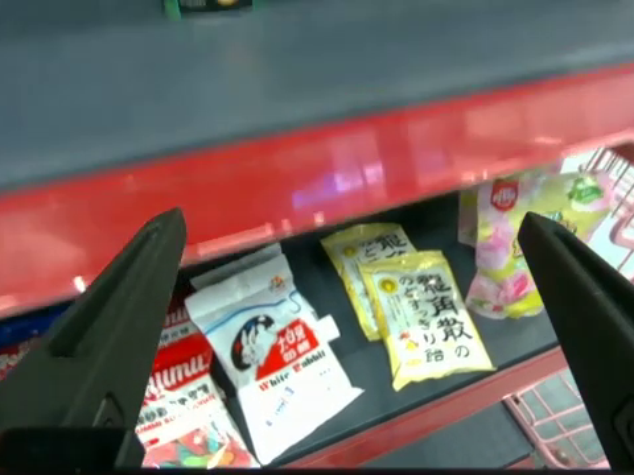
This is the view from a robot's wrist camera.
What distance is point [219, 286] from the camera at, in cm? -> 55 cm or so.
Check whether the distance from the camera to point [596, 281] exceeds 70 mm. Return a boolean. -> True
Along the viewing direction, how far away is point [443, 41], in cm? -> The camera is 23 cm from point [443, 41].
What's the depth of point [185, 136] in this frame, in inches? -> It's about 7 in away.
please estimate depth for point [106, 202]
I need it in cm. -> About 16 cm.
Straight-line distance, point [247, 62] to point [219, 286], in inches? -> Around 15 in, point to point.
